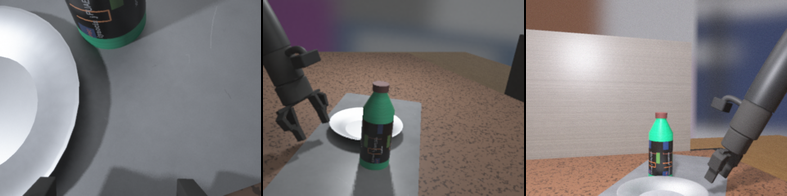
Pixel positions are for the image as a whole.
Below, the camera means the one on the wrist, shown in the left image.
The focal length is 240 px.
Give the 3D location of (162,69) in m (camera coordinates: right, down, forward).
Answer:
(0.025, -0.022, 0.191)

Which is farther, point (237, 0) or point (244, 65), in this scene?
point (237, 0)

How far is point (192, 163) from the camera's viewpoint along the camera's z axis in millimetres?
165

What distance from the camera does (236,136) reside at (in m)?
0.17

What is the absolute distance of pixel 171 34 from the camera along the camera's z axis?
7.91 inches

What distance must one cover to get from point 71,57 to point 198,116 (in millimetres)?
100

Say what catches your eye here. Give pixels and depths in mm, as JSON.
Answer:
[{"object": "plate", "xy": [4, 101], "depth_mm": 188}]

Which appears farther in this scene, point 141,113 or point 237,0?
point 237,0

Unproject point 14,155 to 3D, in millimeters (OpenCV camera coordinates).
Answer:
(-83, 41, 172)

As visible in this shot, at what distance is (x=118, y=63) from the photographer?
0.642 feet

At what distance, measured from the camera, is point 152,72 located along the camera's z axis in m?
0.19

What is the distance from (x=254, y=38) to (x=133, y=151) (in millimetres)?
127

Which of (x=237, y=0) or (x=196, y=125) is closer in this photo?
(x=196, y=125)

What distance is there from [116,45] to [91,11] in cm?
4.4

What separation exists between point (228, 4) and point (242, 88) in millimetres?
76

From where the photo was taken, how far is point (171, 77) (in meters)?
0.19

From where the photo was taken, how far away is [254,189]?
15.8 cm

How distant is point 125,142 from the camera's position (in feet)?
0.57
